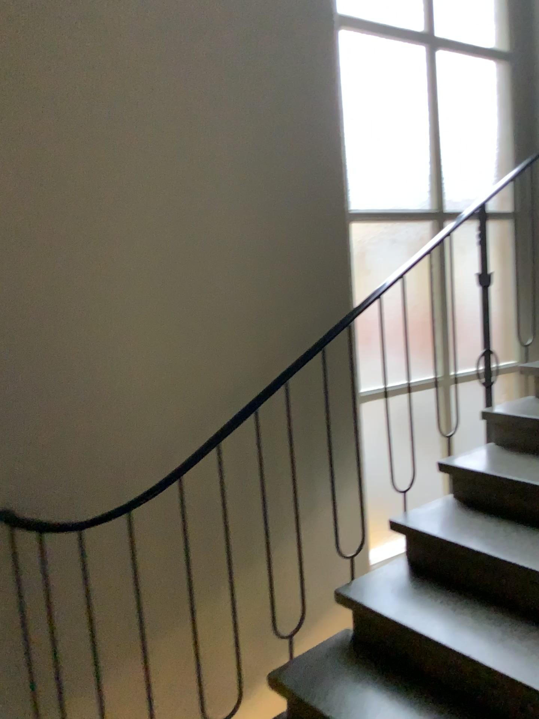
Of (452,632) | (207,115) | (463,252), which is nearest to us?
(452,632)

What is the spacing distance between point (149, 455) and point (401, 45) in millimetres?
2310

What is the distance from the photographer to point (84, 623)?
75.0 inches

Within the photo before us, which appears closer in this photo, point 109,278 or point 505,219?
point 109,278

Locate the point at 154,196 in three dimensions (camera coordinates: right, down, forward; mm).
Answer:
(-392, -534, 2045)

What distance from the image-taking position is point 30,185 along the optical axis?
5.97 feet

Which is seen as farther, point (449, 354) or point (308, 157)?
point (449, 354)

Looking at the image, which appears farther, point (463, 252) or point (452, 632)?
point (463, 252)

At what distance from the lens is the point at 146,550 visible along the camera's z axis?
2.08m

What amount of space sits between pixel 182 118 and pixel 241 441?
1.19 metres

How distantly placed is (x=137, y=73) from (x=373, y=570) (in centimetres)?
197

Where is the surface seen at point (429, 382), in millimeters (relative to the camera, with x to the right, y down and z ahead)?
(808, 152, 2973)

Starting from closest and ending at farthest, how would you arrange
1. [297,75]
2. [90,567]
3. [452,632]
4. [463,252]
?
[452,632], [90,567], [297,75], [463,252]

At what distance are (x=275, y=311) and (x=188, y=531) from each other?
0.89 metres

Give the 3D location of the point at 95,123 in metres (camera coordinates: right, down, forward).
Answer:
(-0.56, -0.74, 1.92)

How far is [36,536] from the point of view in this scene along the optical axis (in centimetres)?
188

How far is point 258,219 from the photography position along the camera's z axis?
7.44ft

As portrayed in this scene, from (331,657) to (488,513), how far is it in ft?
2.69

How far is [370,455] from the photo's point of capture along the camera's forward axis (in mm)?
3055

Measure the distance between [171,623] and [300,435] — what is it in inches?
33.1

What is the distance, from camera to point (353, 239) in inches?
112

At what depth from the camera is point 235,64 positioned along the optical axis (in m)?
2.18

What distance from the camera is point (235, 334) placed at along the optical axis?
224 cm
